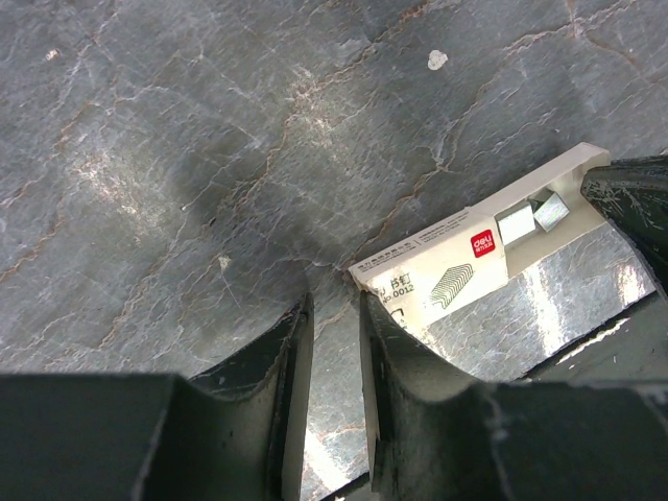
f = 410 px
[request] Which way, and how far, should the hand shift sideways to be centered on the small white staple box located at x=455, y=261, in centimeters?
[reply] right 4.3 centimeters
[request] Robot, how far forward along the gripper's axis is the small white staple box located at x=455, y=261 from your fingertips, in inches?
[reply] ~0.4 inches
